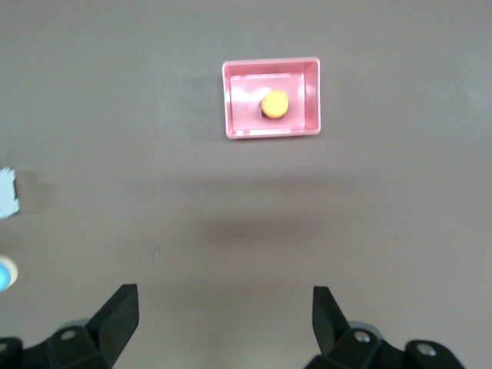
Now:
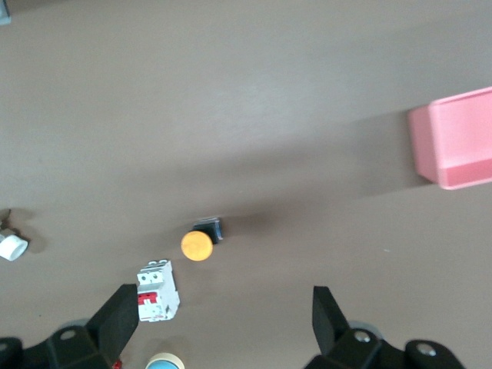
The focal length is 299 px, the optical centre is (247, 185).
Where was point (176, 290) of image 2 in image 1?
[18, 198]
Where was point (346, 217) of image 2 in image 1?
[171, 157]
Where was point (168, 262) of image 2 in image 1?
[11, 171]
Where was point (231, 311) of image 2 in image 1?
[65, 225]
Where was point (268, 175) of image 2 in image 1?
[108, 110]
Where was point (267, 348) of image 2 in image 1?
[94, 263]
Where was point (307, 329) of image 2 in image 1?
[130, 251]
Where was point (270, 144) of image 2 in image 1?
[113, 83]
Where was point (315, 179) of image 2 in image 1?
[148, 120]
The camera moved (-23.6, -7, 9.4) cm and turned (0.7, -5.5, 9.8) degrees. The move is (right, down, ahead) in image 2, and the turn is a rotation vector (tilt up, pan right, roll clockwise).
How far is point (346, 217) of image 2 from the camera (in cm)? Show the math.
In image 1: (171, 157)
Lens distortion: small
Corrected for the turn = (171, 157) rotated by (-0.7, 5.5, -9.8) degrees = (198, 172)
Shift in x = 198 - 346 = -148 px
Pixels from centre = 198 - 247 = -49 px
Depth = (focal length * move right - pixels from centre * move ahead) / shift = (299 * (-23.6) - (-49) * 9.4) / (-148) = (-7056.4 - (-460.6)) / (-148) = -6595.8 / (-148) = 44.6 cm
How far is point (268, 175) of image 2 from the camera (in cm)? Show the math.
In image 1: (108, 110)
Lens distortion: small
Corrected for the turn = (108, 110) rotated by (-0.7, 5.5, -9.8) degrees = (132, 138)
Shift in x = 132 - 268 = -136 px
Pixels from centre = 132 - 247 = -115 px
Depth = (focal length * move right - pixels from centre * move ahead) / shift = (299 * (-23.6) - (-115) * 9.4) / (-136) = (-7056.4 - (-1081)) / (-136) = -5975.4 / (-136) = 43.9 cm
